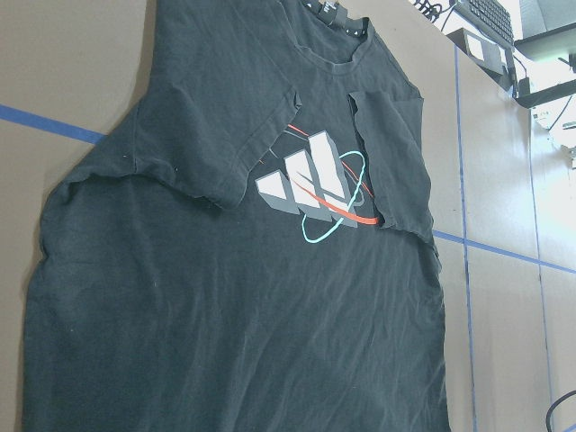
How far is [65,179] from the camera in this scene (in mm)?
301

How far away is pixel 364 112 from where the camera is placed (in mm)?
573

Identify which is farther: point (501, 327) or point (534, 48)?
point (534, 48)

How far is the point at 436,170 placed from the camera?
71.3 centimetres

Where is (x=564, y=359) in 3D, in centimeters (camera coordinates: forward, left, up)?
(106.6, -70.8, -36.2)

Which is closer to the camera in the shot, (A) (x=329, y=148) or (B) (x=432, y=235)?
(A) (x=329, y=148)

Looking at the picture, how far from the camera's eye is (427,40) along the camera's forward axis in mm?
756

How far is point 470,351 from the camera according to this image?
28.04 inches

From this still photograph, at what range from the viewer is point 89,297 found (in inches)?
12.00

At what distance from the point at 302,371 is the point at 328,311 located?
0.241 ft

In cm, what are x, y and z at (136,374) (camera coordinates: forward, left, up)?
(31.9, 11.6, -11.9)

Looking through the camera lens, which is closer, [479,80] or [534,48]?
[479,80]

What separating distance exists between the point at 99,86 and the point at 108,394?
9.32 inches

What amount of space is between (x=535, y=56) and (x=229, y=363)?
1120 millimetres

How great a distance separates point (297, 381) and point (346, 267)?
14.7cm

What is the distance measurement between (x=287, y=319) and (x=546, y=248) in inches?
36.57

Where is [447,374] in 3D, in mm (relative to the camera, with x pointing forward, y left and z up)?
(651, -248, -243)

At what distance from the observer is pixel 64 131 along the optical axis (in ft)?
1.026

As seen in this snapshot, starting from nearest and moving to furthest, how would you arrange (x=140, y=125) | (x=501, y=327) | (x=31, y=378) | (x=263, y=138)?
1. (x=31, y=378)
2. (x=140, y=125)
3. (x=263, y=138)
4. (x=501, y=327)

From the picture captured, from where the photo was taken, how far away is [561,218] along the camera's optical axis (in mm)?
1207

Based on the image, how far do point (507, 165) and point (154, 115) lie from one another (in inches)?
34.06

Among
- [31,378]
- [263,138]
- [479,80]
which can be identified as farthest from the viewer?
[479,80]

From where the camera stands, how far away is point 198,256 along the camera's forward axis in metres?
0.369
